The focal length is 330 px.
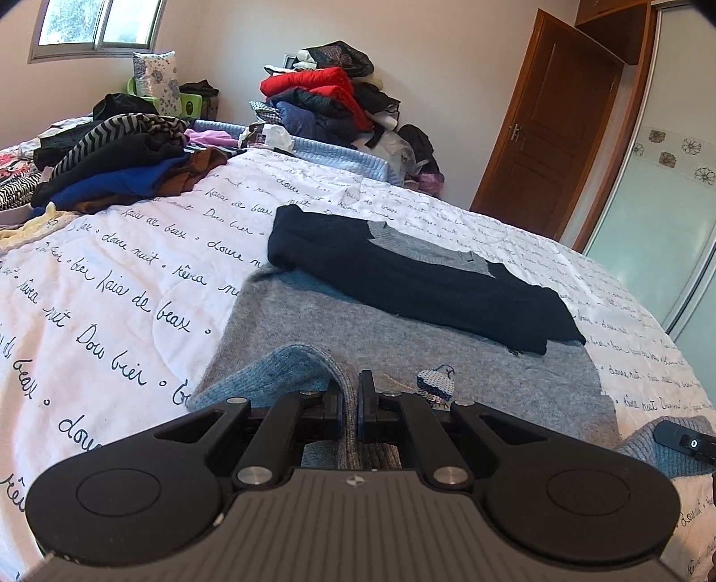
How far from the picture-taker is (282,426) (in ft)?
0.265

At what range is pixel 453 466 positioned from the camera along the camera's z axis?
60 millimetres

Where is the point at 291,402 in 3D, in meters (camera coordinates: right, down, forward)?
(-0.020, 0.031, 0.098)

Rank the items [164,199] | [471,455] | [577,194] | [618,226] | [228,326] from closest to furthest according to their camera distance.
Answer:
[471,455] → [228,326] → [164,199] → [618,226] → [577,194]

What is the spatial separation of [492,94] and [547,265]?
217.7 centimetres

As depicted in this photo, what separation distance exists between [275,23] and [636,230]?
279.9 centimetres

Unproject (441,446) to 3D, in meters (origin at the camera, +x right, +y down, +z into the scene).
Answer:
(0.020, 0.033, 0.069)

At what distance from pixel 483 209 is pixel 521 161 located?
530 mm

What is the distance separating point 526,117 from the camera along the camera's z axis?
2076 mm

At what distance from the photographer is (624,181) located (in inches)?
47.16

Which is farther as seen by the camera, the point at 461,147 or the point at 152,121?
the point at 461,147

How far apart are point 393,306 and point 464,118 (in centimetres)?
246.4

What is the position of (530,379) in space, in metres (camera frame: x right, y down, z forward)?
(0.183, 0.082, 0.306)

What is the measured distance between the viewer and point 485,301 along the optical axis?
1.300 feet

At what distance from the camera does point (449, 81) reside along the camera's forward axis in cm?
206.3

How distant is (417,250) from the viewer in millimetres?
491

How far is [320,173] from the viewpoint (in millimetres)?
752

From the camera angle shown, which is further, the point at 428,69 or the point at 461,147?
the point at 461,147

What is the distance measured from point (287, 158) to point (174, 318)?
2.206 ft

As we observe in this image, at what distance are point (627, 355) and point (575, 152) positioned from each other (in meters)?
2.596

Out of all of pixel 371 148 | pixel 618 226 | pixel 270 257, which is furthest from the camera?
pixel 371 148

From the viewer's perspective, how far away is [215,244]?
36.6 cm

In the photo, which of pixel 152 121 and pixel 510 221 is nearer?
pixel 152 121
